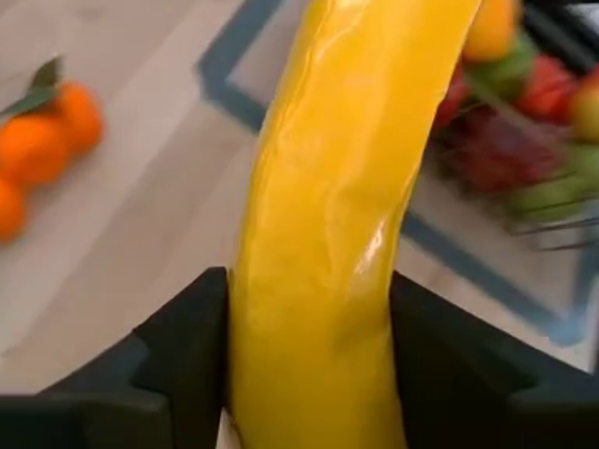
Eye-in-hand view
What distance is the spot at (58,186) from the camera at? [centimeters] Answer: 31.2 cm.
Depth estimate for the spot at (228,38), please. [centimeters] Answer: 40.4 cm.
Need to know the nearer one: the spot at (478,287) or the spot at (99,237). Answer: The spot at (99,237).
